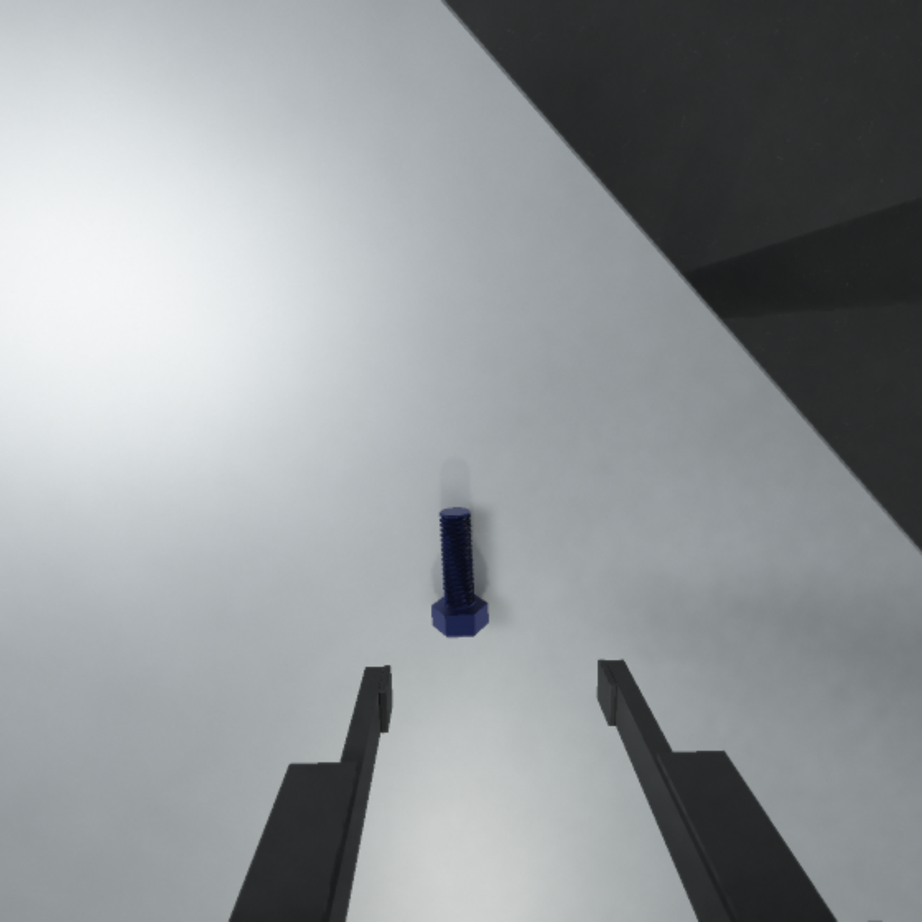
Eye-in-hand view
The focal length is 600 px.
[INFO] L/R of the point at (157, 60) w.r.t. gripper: Left.
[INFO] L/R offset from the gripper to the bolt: Left by 0.01 m.
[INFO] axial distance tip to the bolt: 0.11 m.
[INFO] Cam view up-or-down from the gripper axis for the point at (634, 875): Down.
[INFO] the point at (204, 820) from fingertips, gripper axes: Left by 0.15 m; down by 0.17 m; forward by 0.13 m.
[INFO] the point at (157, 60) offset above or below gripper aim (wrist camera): Up by 0.22 m.
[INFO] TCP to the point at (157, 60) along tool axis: 0.13 m.
